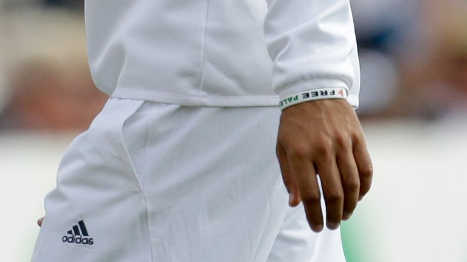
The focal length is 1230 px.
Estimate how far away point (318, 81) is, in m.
1.403
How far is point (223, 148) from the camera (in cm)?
156.1
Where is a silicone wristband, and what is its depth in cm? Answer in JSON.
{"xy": [312, 96], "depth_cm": 139.6}
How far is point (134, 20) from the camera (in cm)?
158.7
